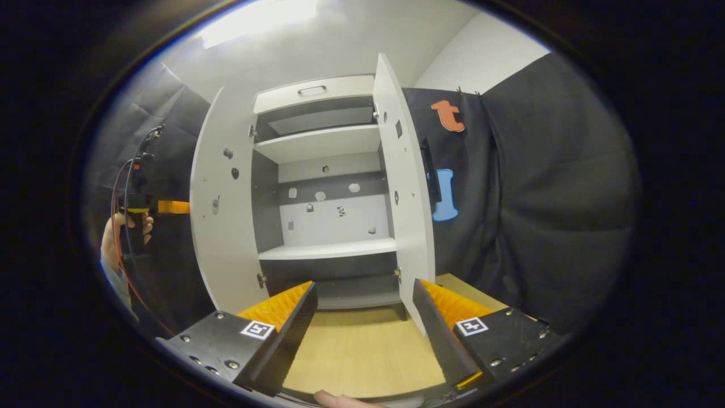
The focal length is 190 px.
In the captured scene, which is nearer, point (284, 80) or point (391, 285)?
point (284, 80)

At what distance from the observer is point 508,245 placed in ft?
2.67

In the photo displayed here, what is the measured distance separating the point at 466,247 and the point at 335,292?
0.76m

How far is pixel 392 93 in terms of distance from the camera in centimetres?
32.2

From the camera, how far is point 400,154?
1.188 feet

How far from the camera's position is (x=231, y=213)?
429 mm

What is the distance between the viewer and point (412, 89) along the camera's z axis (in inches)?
35.50

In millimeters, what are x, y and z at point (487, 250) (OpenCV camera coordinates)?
(760, 293, 893)

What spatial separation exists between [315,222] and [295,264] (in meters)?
0.26

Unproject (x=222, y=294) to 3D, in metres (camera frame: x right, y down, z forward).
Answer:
(-0.370, 0.256, 0.314)

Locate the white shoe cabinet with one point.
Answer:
(323, 249)

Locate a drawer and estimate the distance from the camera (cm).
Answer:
(314,93), 47.8 cm

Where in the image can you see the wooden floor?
[357,345]

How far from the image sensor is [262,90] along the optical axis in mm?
465

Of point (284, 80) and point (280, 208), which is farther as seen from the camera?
point (280, 208)

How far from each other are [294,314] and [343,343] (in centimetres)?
52.5

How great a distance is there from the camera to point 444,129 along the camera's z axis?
34.69 inches

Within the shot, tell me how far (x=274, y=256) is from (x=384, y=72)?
68.4cm

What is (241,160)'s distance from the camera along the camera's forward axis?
0.48m

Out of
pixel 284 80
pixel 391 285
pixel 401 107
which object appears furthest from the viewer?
pixel 391 285
